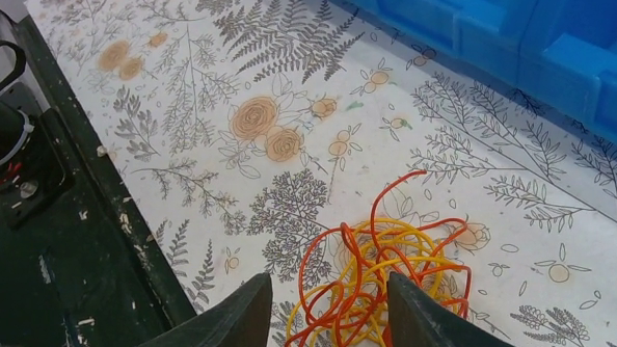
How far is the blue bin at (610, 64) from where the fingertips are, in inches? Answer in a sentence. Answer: Measured from the fingertips, the blue bin at (610, 64) is 6.0in away.
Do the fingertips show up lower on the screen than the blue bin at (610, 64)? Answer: Yes.
